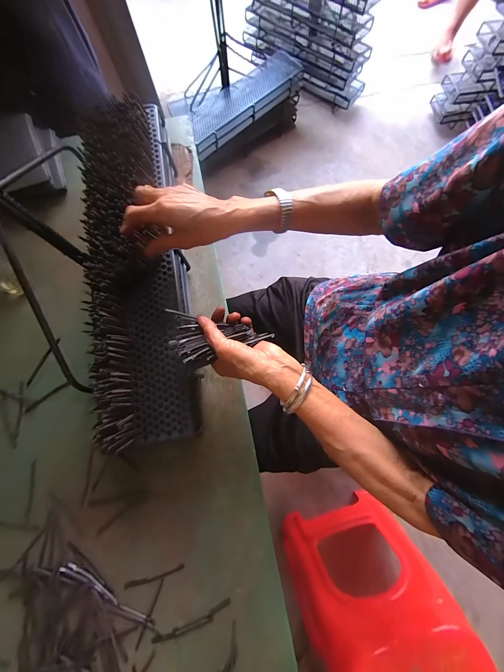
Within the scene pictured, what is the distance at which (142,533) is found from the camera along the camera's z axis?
0.400 m

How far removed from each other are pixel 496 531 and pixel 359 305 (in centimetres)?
29.1

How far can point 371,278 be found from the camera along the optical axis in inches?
17.41

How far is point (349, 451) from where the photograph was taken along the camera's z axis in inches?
11.45

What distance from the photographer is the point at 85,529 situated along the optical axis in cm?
40.8

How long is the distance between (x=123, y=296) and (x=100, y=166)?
0.229 meters

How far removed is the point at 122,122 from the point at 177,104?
1324 millimetres

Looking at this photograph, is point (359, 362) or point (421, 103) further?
point (421, 103)

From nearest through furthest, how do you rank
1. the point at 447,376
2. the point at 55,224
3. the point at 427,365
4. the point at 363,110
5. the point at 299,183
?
the point at 447,376 → the point at 427,365 → the point at 55,224 → the point at 299,183 → the point at 363,110

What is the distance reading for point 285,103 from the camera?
1.241 metres

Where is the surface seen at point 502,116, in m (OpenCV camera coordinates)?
(0.190, -0.166, 0.187)

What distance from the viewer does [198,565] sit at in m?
0.392

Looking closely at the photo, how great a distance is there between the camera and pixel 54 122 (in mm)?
576

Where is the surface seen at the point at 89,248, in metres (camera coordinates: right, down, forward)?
(-0.254, -0.137, 0.385)

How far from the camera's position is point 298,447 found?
523mm

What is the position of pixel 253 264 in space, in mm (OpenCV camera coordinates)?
(8, -333, 1140)

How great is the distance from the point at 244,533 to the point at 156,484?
169mm

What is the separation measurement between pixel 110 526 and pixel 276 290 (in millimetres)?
533

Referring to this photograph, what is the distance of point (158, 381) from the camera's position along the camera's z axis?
0.372m

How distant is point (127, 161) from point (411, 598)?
1.036 meters

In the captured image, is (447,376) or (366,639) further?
(366,639)

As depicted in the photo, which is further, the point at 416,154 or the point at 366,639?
the point at 416,154

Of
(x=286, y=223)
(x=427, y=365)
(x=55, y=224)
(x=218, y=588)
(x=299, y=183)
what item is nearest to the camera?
(x=427, y=365)
